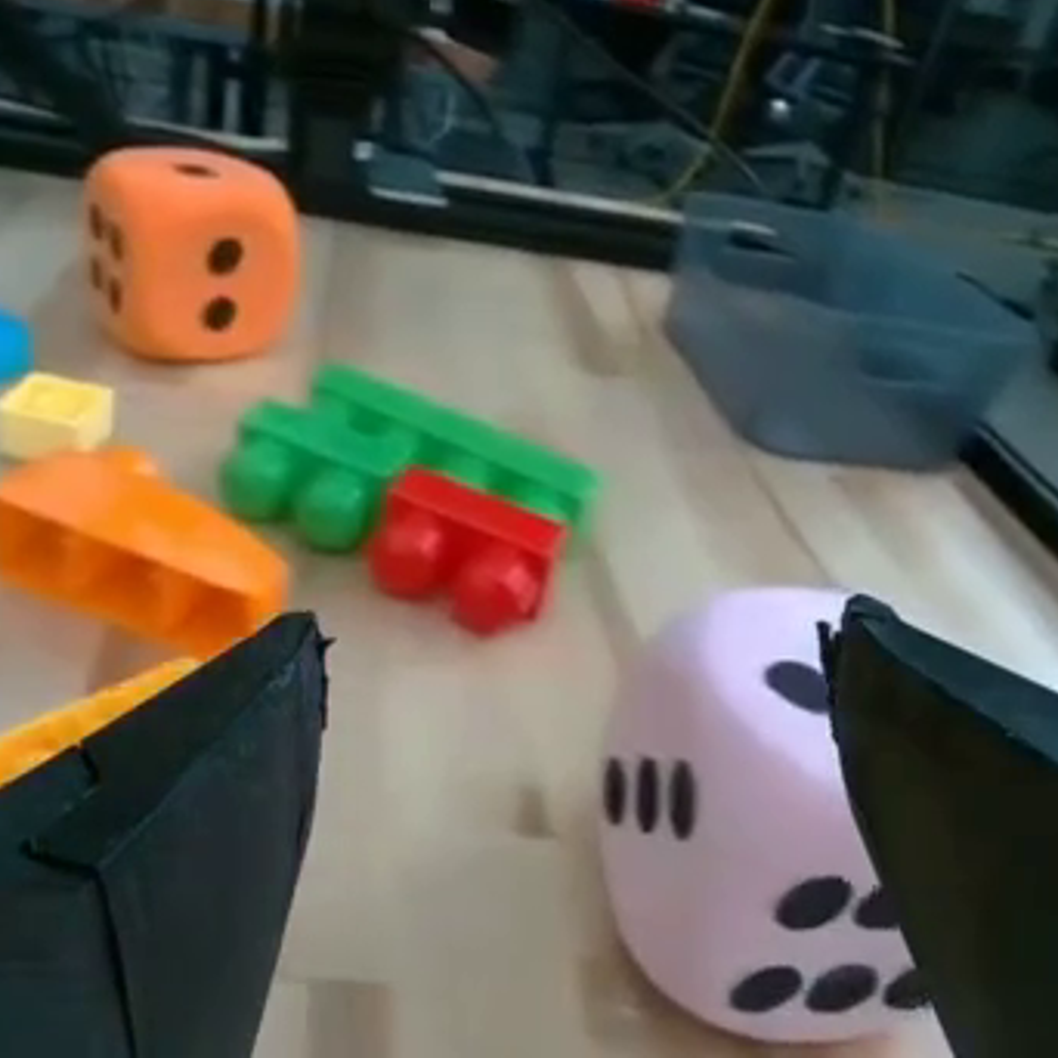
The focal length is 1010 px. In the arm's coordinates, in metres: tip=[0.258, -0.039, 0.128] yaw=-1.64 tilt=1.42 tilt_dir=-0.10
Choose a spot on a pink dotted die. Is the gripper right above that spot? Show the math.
Pink dotted die: at (790, 805)
Going straight down, the gripper lands: below the picture
Error right in the picture ≈ 0.059 m
Error up in the picture ≈ 0.056 m
Picture right, in the arm's axes = (cos(yaw), sin(yaw)) = (cos(-1.64), sin(-1.64)) = (-0.069, -0.998)
Picture up, in the arm's axes = (-sin(yaw), cos(yaw)) = (0.998, -0.069)
Move = error right * picture right + error up * picture up = 0.059 * (-0.069, -0.998) + 0.056 * (0.998, -0.069) = (0.052, -0.063) m
Goal = tip + move = (0.258, -0.039) + (0.052, -0.063) = (0.310, -0.102) m
Length of the move = sqrt(0.052^2 + (-0.063)^2) = 0.082 m
Lined up (within 0.02 m)? 0.082 >= 0.02, so no
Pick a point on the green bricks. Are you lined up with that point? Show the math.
Green bricks: at (394, 450)
Going straight down, the gripper lands: below the picture
Error right in the picture ≈ -0.032 m
Error up in the picture ≈ 0.247 m
Picture right, in the arm's axes = (cos(yaw), sin(yaw)) = (cos(-1.64), sin(-1.64)) = (-0.069, -0.998)
Picture up, in the arm's axes = (-sin(yaw), cos(yaw)) = (0.998, -0.069)
Move = error right * picture right + error up * picture up = -0.032 * (-0.069, -0.998) + 0.247 * (0.998, -0.069) = (0.249, 0.015) m
Goal = tip + move = (0.258, -0.039) + (0.249, 0.015) = (0.507, -0.024) m
Length of the move = sqrt(0.249^2 + 0.015^2) = 0.249 m
Lined up (within 0.02 m)? 0.249 >= 0.02, so no
